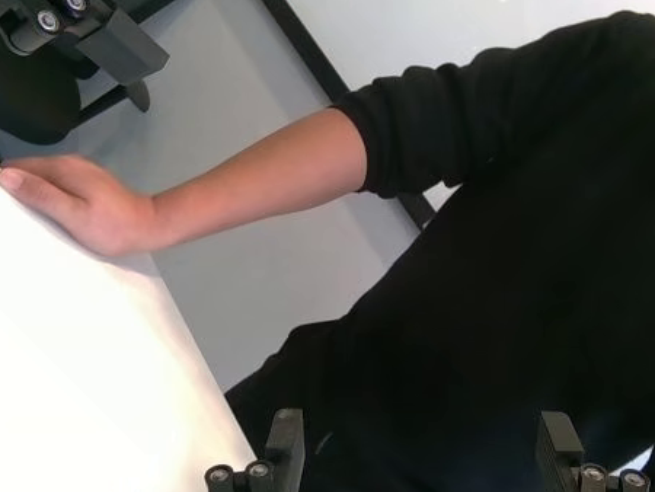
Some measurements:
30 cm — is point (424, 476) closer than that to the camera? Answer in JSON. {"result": false}
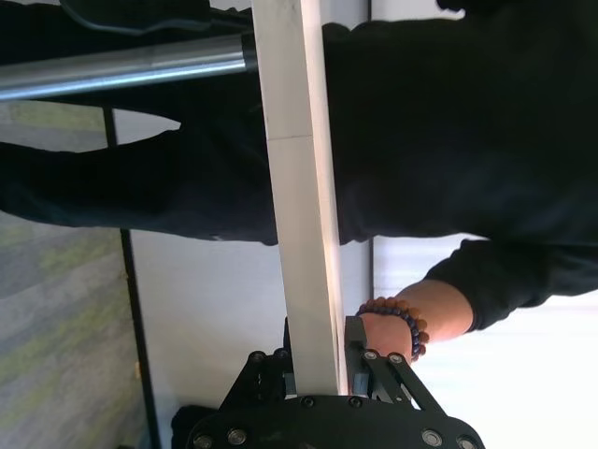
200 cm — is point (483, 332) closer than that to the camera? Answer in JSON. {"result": true}
